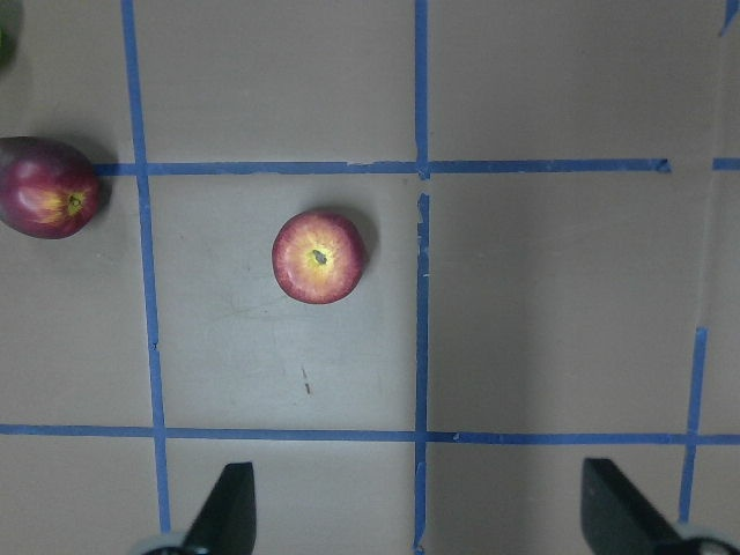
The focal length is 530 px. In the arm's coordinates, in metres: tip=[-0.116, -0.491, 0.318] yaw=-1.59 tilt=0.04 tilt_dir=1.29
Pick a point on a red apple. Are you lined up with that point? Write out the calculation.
Red apple: pixel (50, 187)
Where the gripper would land: (400, 309)
Offset right in the picture ≈ -0.277 m
Offset up in the picture ≈ 0.108 m
Picture right, in the arm's axes = (cos(yaw), sin(yaw)) = (cos(-1.59), sin(-1.59)) = (-0.019, -1.000)
Picture up, in the arm's axes = (-sin(yaw), cos(yaw)) = (1.000, -0.019)
Move = offset right × picture right + offset up × picture up = -0.277 × (-0.019, -1.000) + 0.108 × (1.000, -0.019) = (0.113, 0.275) m
New position = tip + move = (-0.116, -0.491) + (0.113, 0.275) = (-0.003, -0.216) m
Distance to move = √(0.113² + 0.275²) = 0.297 m
Lined up (within 0.02 m)? 0.297 ≥ 0.02, so no
